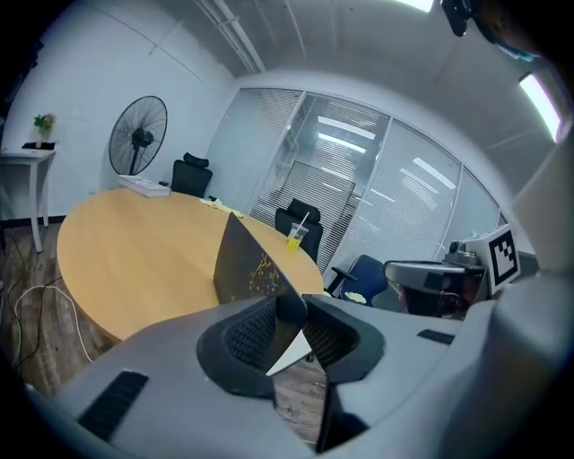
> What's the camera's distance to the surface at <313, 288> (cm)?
40 centimeters
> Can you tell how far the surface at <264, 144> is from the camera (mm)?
1435 millimeters
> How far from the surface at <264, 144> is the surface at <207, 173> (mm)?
817 millimeters
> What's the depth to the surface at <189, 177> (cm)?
138 centimeters
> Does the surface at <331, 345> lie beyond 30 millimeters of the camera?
yep
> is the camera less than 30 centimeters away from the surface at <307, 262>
nope
